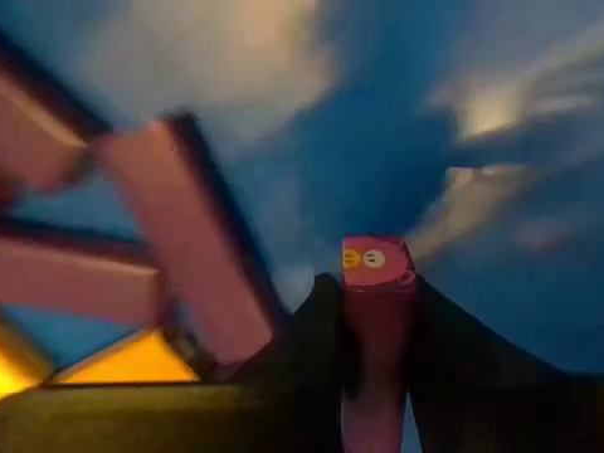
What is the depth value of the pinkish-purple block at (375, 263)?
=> About 0.085m
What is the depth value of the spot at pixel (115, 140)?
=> About 0.112m
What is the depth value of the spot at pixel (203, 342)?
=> About 0.138m
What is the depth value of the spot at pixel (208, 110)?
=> About 0.117m
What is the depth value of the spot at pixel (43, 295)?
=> About 0.132m
